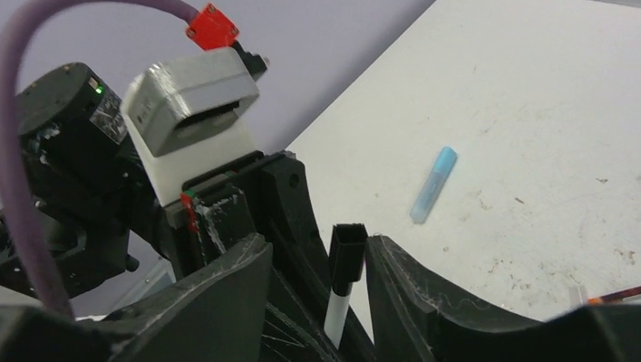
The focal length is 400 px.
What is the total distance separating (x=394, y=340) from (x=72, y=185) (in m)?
0.204

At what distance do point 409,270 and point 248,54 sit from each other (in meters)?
0.123

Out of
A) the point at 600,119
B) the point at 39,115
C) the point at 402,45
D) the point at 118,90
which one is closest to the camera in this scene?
the point at 39,115

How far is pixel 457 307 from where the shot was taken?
78mm

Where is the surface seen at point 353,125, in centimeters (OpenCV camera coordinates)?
(5.8, -9.8, 69.5)

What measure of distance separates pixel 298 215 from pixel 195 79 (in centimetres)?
8.5

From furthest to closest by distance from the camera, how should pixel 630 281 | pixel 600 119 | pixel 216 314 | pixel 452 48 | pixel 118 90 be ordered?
pixel 452 48 → pixel 118 90 → pixel 600 119 → pixel 630 281 → pixel 216 314

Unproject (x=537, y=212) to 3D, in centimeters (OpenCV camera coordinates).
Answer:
(26.2, 3.8, 47.0)

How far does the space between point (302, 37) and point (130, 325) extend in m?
0.675

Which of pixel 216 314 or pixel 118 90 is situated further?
pixel 118 90

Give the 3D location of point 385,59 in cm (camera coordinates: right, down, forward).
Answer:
(12.5, -23.3, 75.7)

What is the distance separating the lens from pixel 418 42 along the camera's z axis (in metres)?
0.741

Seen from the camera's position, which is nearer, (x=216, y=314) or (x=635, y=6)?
(x=216, y=314)

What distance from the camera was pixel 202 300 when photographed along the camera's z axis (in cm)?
8.2

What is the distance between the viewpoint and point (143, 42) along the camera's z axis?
1.775 ft

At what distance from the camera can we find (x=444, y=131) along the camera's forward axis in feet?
1.964

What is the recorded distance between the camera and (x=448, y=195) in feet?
1.759

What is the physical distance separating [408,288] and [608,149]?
511 millimetres

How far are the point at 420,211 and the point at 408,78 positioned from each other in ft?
0.922

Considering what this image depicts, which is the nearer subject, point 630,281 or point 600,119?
point 630,281

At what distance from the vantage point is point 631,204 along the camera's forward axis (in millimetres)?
428

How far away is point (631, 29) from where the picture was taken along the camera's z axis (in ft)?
1.822

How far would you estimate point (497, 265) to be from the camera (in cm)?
45.6
